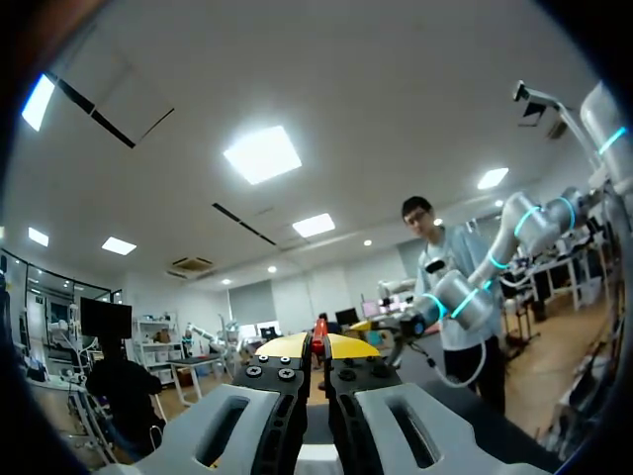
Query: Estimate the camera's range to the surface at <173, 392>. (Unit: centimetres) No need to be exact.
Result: Relative to the camera, the surface at <173, 392> sits at a depth of 246 cm.
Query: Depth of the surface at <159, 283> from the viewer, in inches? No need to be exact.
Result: From the viewpoint of this photo, the surface at <159, 283> is 153 in away.
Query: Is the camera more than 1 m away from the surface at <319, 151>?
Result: Yes.
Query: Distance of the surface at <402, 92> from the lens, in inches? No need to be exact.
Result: From the viewpoint of this photo, the surface at <402, 92> is 55 in away.
